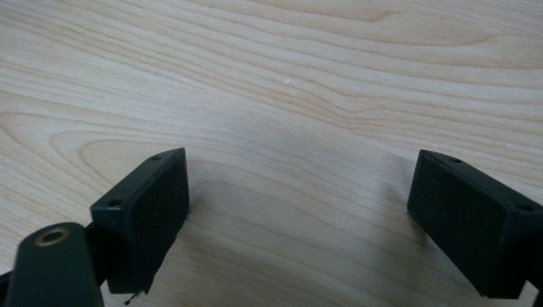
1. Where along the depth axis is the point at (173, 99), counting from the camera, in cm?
12.7
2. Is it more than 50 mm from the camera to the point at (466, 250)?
yes
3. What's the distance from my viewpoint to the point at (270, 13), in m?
0.153
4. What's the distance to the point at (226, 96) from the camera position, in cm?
12.7
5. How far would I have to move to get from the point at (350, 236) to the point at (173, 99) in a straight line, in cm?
9.5
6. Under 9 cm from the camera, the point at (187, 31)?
no
